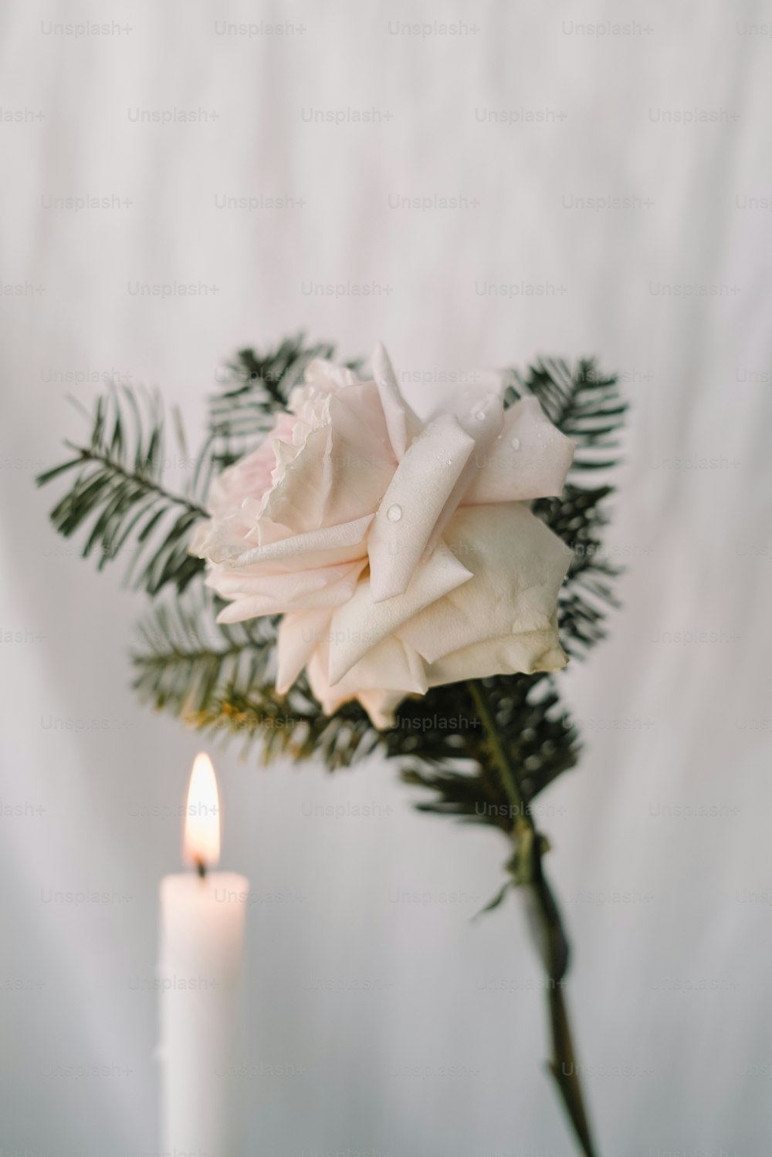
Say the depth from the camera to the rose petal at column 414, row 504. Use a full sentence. The camera is 13.6 in from the rose petal at column 414, row 504.
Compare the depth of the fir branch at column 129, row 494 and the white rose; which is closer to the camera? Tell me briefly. The white rose is closer to the camera.
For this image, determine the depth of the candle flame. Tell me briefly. 14.4 in, roughly.
